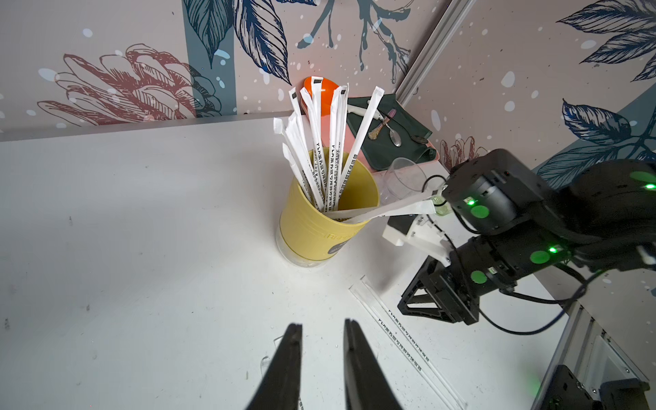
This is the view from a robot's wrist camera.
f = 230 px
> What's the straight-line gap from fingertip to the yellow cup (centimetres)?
20.0 centimeters
